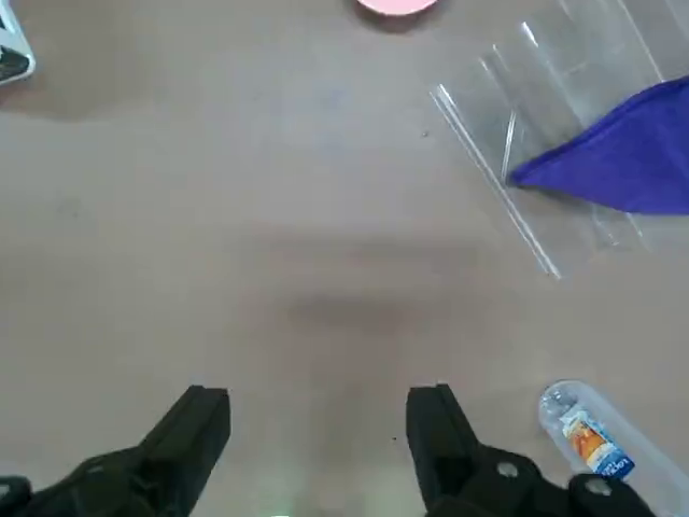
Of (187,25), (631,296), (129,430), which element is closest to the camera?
(187,25)

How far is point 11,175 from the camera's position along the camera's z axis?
528 mm

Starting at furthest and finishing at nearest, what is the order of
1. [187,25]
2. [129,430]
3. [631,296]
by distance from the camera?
[129,430], [631,296], [187,25]

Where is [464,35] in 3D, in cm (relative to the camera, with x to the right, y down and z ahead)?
(13.8, -27.0, 48.8)

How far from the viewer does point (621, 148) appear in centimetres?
42.2

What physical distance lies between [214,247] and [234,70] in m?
0.220

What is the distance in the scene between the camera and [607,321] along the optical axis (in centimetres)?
56.8

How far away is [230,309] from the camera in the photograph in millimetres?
568

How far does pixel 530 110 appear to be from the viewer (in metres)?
0.508

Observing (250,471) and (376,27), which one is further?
(250,471)

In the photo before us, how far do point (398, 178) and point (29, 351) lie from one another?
0.568 metres

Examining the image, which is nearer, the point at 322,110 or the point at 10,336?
the point at 322,110

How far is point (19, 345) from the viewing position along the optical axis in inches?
22.90

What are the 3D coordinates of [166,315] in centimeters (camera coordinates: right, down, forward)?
(-24.9, 7.1, 57.0)

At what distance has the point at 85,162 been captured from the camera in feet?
1.717

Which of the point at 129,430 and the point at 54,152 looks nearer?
the point at 54,152

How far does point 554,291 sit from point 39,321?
2.328ft

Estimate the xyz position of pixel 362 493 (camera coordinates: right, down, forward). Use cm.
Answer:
(2.2, 35.5, 63.7)

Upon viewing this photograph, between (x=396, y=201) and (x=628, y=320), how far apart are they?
0.361 meters

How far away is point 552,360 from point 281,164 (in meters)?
0.458

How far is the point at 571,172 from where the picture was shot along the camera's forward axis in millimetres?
458

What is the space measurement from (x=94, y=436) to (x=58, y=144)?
0.420 m

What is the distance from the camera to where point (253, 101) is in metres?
0.506
